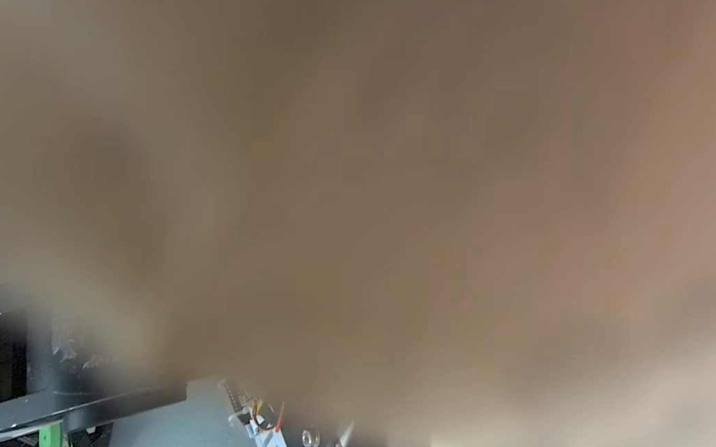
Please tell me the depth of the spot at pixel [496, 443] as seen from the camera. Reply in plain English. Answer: From the lens, the spot at pixel [496, 443] is about 0.102 meters away.
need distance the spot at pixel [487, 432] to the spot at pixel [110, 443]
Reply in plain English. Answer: From the spot at pixel [487, 432] to the spot at pixel [110, 443] it is 0.695 meters.
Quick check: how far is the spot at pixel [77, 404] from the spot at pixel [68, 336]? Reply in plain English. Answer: distance from the spot at pixel [77, 404] to the spot at pixel [68, 336] is roughly 0.032 meters
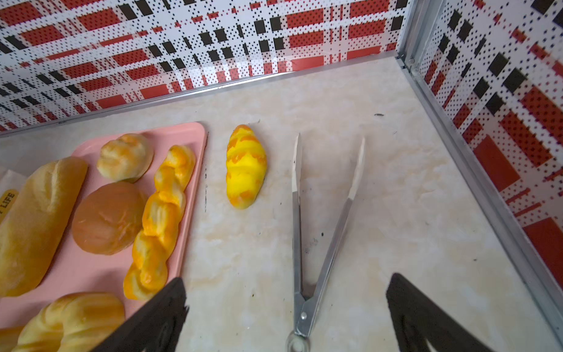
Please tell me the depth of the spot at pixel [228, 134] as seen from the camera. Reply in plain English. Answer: From the lens, the spot at pixel [228, 134] is about 0.358 meters away.
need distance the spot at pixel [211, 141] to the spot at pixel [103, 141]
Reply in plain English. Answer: From the spot at pixel [211, 141] to the spot at pixel [103, 141] it is 0.229 meters.
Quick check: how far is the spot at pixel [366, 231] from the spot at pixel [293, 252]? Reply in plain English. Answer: distance from the spot at pixel [366, 231] to the spot at pixel [293, 252] is roughly 0.089 meters
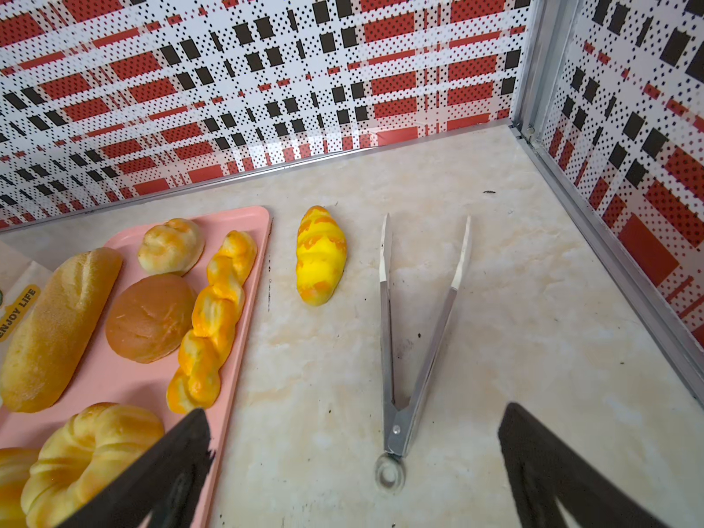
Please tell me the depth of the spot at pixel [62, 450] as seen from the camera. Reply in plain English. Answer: From the lens, the spot at pixel [62, 450] is about 0.243 meters away.
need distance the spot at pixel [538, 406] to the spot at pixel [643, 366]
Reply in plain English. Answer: From the spot at pixel [538, 406] to the spot at pixel [643, 366] it is 0.087 meters.
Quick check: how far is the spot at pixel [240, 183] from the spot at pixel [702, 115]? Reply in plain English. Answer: distance from the spot at pixel [240, 183] to the spot at pixel [702, 115] is roughly 0.531 meters
